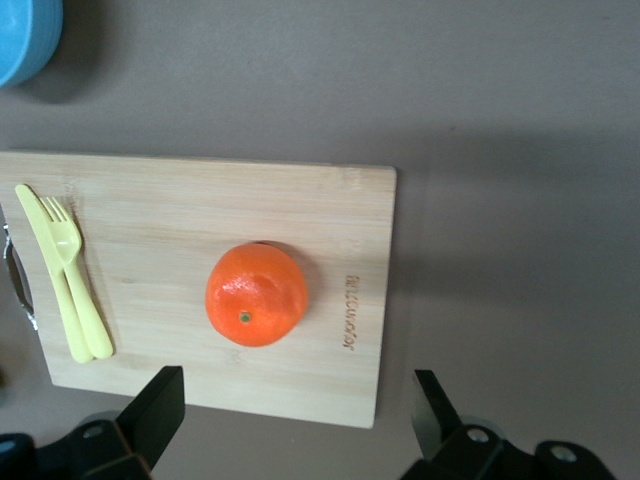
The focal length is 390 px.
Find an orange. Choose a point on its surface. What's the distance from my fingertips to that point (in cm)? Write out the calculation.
Where the fingertips would meet: at (298, 390), depth ≈ 16.4 cm
Orange: at (257, 294), depth ≈ 26.4 cm
Forward = object depth − fingertip depth = 26.4 − 16.4 = 10.0 cm
Right of the fingertips ≈ -3.4 cm
Down from the fingertips ≈ -2.8 cm
Total distance = √(forward² + right² + down²) = √(10.0² + (-3.4)² + (-2.8)²) = 10.9 cm
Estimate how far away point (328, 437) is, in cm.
38.4
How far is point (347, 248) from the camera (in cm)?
30.0
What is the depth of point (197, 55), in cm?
27.6
